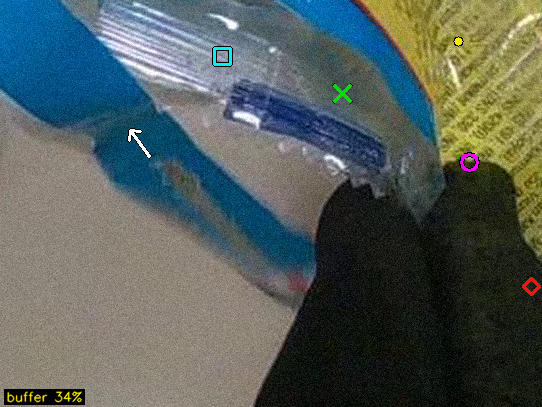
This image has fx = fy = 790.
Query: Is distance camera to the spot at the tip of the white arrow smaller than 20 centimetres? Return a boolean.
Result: true
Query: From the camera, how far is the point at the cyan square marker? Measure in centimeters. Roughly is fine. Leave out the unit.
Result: 10
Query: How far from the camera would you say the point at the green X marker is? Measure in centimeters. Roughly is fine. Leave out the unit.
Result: 11
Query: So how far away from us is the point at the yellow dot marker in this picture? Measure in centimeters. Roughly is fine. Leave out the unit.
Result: 11
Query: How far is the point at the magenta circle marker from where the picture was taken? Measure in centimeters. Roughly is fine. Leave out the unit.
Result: 11
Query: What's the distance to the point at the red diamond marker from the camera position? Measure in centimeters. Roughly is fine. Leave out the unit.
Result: 7
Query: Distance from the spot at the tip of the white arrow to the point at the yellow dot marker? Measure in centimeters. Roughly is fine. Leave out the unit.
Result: 5
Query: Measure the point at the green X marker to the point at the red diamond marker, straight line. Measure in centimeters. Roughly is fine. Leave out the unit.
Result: 4
